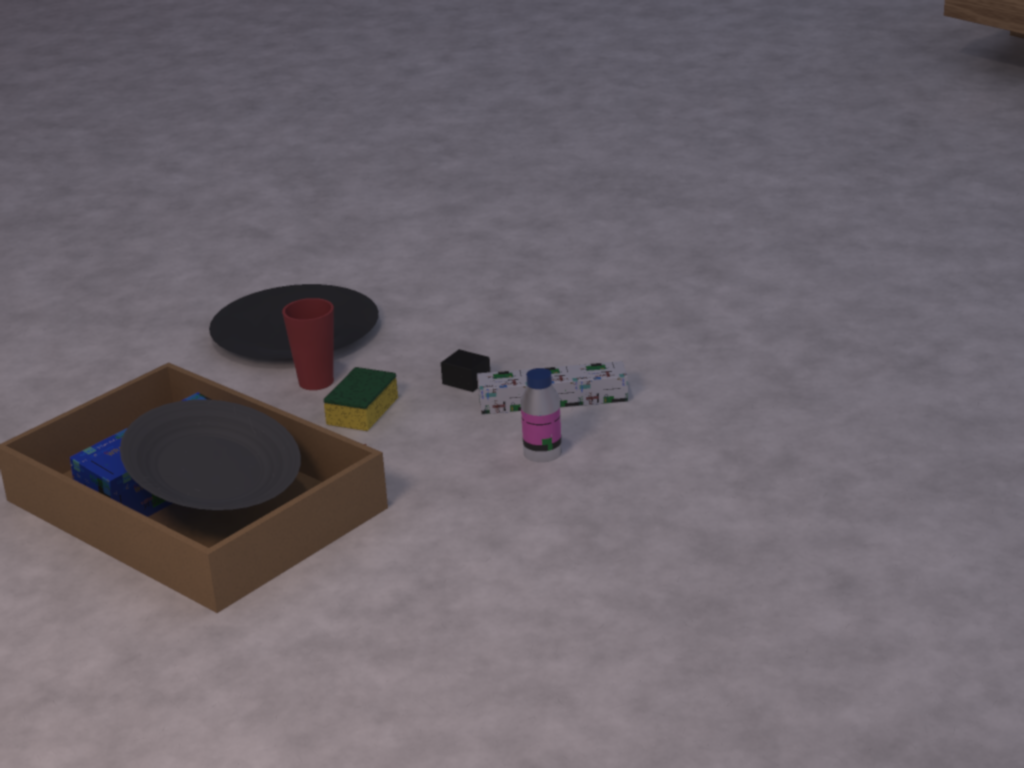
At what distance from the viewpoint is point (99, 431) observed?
220.9 centimetres

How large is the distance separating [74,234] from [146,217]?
119 millimetres

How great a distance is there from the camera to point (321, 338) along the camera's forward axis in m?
2.310

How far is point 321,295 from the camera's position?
2.576m

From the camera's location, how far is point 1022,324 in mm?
2414

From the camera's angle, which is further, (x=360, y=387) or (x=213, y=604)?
(x=360, y=387)

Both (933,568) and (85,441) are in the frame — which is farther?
(85,441)

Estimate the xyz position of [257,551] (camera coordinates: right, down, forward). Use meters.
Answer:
(-0.273, 0.180, 1.936)

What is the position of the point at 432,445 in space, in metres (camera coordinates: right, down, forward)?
(-0.097, 0.075, 2.207)

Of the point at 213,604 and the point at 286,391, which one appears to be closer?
the point at 213,604

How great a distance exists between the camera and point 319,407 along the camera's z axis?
2306 mm

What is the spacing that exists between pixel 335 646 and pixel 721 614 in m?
0.400

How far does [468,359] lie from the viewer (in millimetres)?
2331

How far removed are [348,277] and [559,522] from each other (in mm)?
751

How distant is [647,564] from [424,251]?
0.909 m

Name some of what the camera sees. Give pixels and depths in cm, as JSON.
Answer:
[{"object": "plate", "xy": [264, 322], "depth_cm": 252.5}, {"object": "bottle", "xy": [541, 417], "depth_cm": 212.8}]

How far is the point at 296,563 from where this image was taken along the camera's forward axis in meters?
1.989

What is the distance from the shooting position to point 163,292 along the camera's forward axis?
2640 mm
